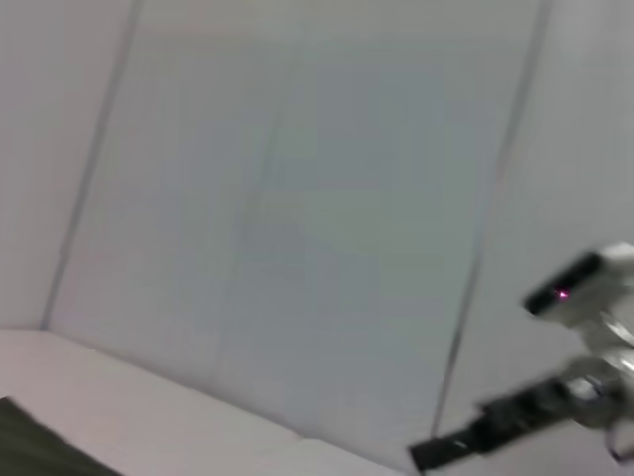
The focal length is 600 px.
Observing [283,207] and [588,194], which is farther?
[283,207]

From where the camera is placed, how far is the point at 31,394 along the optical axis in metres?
0.773

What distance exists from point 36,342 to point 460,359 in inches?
27.98

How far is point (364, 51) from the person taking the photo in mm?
986

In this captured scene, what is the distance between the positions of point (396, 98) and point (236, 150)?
0.298 meters

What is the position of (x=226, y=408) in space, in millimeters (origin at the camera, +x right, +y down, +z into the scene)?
(-134, 264, 964)

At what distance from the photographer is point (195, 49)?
112.4 centimetres

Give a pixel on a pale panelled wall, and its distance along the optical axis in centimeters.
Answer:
(298,198), 100.1 centimeters

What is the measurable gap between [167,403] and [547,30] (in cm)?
76.9

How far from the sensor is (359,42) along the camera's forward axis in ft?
3.254

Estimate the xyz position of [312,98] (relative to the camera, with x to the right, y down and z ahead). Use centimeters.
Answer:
(0.4, -24.1, 101.5)

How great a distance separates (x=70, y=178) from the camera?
1.165 meters

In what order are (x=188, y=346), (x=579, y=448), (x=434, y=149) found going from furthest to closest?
1. (x=188, y=346)
2. (x=434, y=149)
3. (x=579, y=448)

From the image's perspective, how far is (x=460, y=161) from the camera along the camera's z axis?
2.912 feet

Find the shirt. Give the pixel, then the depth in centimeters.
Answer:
[25,447], 59.7 centimeters

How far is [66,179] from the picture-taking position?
3.800 feet

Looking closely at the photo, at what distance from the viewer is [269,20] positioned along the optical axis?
107.0cm

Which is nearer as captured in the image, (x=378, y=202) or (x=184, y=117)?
(x=378, y=202)

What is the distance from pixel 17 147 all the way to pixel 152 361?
0.439 m
